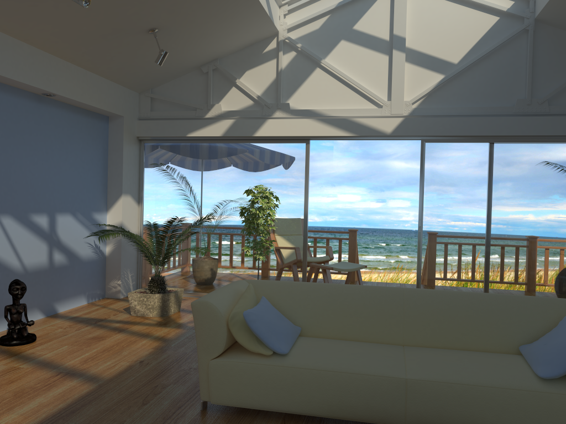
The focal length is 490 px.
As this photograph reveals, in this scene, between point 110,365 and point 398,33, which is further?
point 398,33

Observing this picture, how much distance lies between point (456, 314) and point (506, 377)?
637mm

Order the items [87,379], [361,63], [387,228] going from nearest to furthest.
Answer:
[87,379] → [361,63] → [387,228]

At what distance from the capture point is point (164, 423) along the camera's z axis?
2.66 meters

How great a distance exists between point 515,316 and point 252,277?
11.4 feet

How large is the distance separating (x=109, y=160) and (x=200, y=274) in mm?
1779

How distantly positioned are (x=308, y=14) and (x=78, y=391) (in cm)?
468

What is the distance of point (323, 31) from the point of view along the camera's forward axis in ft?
18.9

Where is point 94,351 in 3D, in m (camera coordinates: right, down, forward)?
(-1.49, 1.10, 3.88)

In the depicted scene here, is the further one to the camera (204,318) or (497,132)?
(497,132)

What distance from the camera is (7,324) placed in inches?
161

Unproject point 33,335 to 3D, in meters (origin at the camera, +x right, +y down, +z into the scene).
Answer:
(-2.10, 1.04, 4.13)

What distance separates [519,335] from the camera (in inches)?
118

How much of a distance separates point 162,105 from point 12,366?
3.69 m

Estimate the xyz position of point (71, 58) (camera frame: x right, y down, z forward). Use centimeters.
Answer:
(-207, -151, 479)

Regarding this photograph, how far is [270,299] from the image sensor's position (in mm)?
3383

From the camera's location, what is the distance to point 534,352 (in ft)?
8.73

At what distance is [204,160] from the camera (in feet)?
20.1

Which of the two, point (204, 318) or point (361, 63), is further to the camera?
point (361, 63)

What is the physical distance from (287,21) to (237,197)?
2.20 metres

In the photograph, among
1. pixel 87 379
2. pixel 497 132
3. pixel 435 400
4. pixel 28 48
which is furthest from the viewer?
pixel 497 132

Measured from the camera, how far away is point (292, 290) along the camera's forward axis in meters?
3.41

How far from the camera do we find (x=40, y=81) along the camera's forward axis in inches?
176
